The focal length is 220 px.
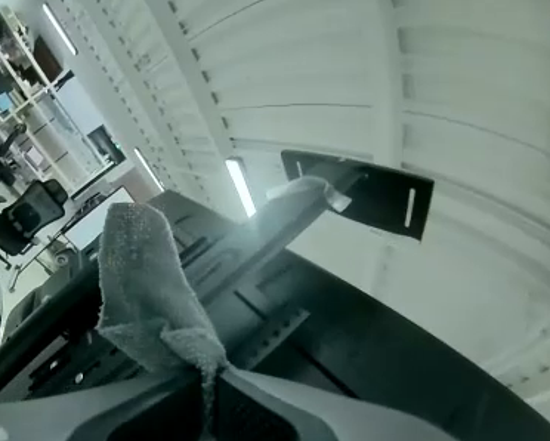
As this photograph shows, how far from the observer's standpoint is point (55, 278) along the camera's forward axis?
462 mm

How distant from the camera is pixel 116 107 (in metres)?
3.592

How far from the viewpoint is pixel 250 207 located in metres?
2.177

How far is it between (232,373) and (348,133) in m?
1.662

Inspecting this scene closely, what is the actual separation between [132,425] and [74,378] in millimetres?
216

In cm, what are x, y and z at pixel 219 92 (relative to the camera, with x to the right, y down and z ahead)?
(-47.5, -125.9, 202.9)

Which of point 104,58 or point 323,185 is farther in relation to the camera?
point 104,58

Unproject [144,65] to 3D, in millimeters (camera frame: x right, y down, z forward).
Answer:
(-1593, -2180, 2427)

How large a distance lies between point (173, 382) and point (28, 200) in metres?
2.880

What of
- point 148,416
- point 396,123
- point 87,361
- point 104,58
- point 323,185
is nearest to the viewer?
point 148,416

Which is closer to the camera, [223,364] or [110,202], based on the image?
[223,364]

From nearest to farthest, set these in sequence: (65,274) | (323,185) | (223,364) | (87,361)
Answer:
(223,364)
(87,361)
(323,185)
(65,274)

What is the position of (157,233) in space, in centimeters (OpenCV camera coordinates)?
(-5.7, 0.5, 9.9)

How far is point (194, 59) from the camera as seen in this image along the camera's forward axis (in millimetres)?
1858

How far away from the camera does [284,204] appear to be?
285mm

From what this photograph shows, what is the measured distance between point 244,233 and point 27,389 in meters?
0.455

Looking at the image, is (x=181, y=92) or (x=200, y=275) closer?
(x=200, y=275)

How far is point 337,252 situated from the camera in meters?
2.187

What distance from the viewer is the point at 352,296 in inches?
11.78

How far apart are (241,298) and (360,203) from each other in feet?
0.787

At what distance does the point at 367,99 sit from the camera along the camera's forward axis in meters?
1.282

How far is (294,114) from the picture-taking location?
1.700 m

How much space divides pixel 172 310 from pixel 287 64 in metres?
1.743
